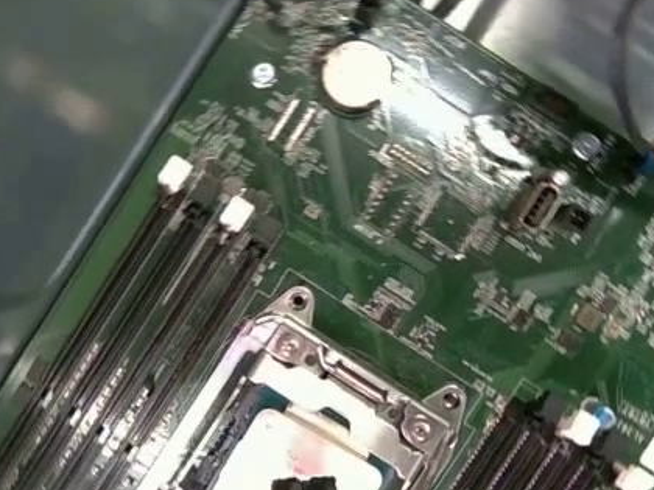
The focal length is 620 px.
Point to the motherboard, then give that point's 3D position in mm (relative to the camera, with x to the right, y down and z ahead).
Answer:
(455, 220), at (39, -8, 195)

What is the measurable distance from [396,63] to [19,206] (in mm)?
119

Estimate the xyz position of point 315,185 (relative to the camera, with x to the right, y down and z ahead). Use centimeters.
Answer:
(-0.4, -1.8, 19.1)

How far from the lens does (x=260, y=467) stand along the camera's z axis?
18.1 cm

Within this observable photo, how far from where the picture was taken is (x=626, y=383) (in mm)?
199

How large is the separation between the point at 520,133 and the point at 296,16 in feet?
0.254

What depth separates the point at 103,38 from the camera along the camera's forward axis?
118 mm

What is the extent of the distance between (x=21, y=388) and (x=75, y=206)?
65 millimetres

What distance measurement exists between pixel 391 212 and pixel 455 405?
63 mm

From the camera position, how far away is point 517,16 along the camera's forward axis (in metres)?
0.211

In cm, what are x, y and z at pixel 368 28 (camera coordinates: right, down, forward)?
(1.2, -6.6, 19.2)

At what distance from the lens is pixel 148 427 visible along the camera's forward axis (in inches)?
7.26

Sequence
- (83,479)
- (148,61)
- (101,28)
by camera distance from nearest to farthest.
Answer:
(101,28)
(148,61)
(83,479)

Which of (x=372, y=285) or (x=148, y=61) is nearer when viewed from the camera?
(x=148, y=61)

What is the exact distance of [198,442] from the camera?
0.609 feet

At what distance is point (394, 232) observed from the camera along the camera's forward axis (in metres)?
0.193

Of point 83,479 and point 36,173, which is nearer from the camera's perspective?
point 36,173

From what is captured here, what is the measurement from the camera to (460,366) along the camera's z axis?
0.195m
